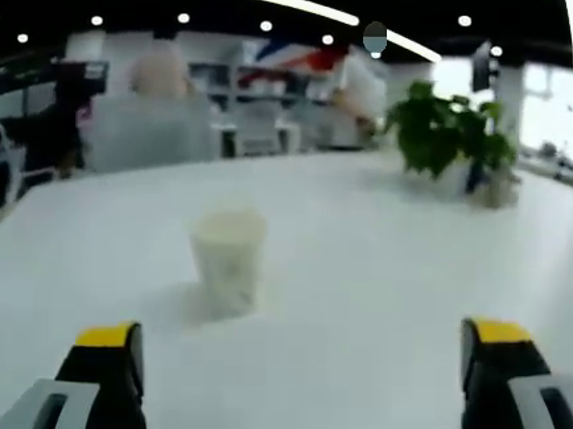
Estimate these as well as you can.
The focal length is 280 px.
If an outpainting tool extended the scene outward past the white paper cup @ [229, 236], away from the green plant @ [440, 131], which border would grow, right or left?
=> left
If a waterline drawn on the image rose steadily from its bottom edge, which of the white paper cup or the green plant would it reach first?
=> the white paper cup
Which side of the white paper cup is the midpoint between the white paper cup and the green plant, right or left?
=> right
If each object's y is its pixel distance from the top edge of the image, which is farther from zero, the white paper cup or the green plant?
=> the white paper cup
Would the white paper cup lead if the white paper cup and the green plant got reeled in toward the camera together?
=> yes
